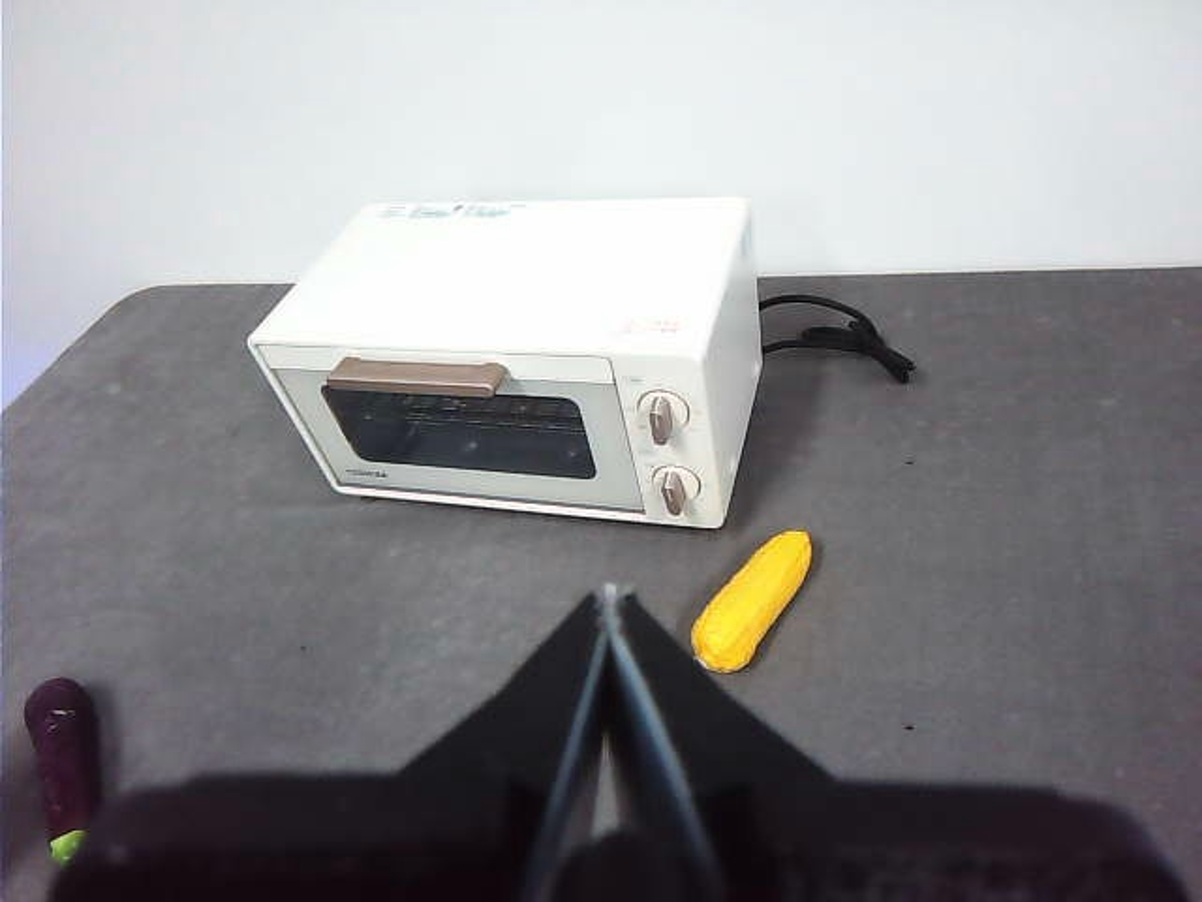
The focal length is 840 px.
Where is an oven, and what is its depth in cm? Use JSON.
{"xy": [536, 357], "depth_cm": 58.6}
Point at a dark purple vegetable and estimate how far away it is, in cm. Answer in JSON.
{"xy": [62, 748], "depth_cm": 60.7}
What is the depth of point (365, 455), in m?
0.73
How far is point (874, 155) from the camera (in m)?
0.83
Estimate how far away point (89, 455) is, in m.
0.91
